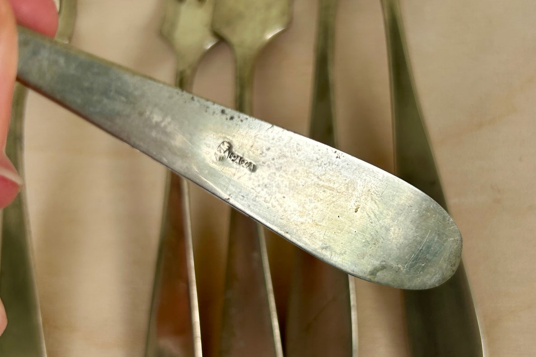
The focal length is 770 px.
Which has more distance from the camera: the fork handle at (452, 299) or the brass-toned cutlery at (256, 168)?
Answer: the fork handle
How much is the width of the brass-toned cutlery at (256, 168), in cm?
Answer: 2.1 centimetres
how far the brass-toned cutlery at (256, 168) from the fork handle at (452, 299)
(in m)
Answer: 0.074 metres
